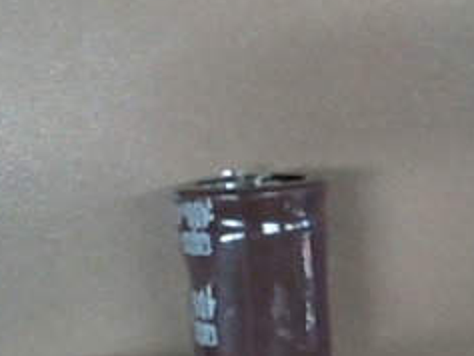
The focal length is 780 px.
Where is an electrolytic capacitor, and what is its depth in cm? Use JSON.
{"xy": [257, 349], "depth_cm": 13.8}
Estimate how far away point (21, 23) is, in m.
0.162
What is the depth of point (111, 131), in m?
0.164
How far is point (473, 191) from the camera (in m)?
0.165
